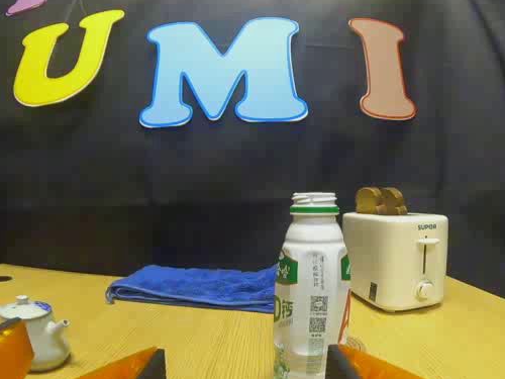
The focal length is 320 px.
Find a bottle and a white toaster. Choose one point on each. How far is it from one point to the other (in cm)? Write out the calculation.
Bottle: pixel (310, 317), depth: about 23.9 cm
White toaster: pixel (397, 257), depth: about 43.4 cm
Difference in the image plane: about 17.6 cm
Depth difference = 43.4 - 23.9 = 19.5 cm
Straight-line distance = sqrt(difference in the image plane^2 + depth difference^2) = sqrt(17.6^2 + 19.5^2) = 26.3 cm
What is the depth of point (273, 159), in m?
0.652
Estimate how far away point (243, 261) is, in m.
0.678
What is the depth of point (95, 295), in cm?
53.0
